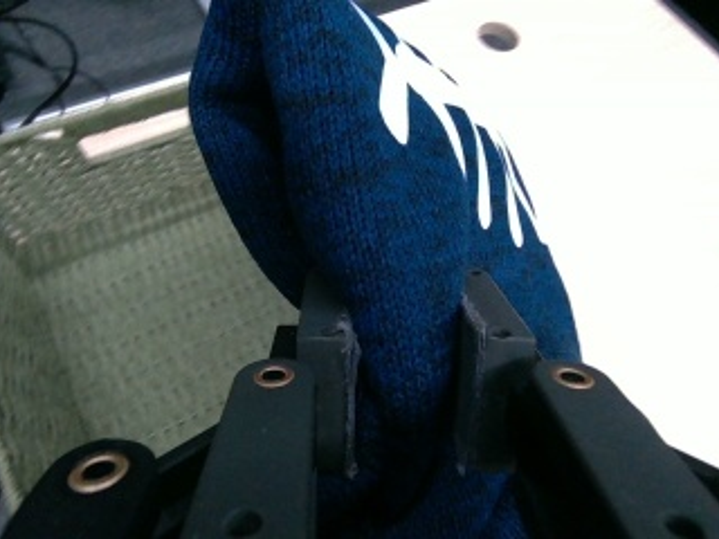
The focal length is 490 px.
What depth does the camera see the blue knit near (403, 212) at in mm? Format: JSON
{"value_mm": 86}
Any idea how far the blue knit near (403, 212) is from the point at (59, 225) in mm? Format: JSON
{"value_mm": 399}
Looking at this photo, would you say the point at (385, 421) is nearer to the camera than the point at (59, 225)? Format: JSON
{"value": true}
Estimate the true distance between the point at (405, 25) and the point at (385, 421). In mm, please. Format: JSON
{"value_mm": 572}
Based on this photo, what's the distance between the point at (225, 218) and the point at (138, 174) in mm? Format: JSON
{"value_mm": 79}
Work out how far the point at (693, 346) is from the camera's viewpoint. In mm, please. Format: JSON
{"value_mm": 441}
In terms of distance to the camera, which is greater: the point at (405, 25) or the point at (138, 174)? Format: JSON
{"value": "point at (405, 25)"}
